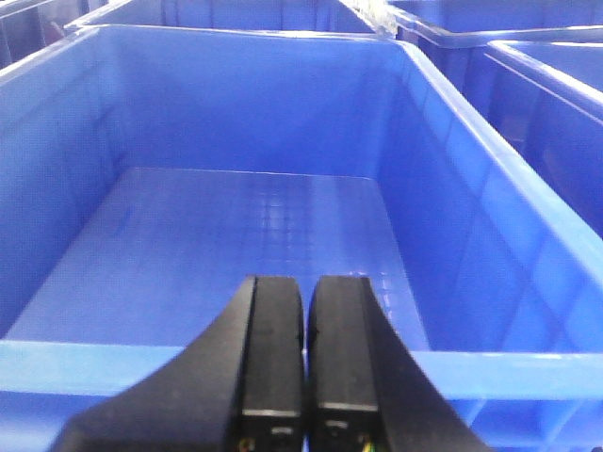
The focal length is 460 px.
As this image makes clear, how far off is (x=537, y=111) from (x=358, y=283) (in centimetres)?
41.6

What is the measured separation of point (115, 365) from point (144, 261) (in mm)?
267

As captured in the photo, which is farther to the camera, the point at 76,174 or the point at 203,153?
the point at 203,153

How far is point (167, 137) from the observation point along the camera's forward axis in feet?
1.678

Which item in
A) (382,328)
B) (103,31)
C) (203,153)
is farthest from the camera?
(203,153)

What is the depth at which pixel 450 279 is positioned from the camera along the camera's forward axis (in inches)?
12.29

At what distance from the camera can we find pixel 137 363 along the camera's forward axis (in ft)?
0.463

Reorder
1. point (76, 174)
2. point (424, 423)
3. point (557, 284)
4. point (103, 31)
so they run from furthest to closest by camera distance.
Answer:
point (103, 31)
point (76, 174)
point (557, 284)
point (424, 423)

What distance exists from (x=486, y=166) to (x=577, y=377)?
14.8 centimetres

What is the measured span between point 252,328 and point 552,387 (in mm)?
103

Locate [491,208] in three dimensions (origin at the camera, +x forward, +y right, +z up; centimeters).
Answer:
(25.4, 10.9, -0.2)

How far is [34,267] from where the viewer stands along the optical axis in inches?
14.13

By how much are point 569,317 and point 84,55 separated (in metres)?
0.414

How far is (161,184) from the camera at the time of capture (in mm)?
507

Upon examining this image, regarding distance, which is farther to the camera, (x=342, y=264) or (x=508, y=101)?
(x=508, y=101)

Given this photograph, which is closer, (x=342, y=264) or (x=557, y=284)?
(x=557, y=284)

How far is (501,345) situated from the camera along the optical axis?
23.5 centimetres

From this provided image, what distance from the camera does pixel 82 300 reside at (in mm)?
352

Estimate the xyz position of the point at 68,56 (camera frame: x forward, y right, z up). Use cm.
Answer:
(39.0, -18.5, 12.4)

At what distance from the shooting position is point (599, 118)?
358 millimetres

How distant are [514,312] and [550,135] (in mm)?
255

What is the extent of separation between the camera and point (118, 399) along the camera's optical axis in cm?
6.7

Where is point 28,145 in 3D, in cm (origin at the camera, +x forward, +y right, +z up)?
(33.8, -18.9, 4.3)
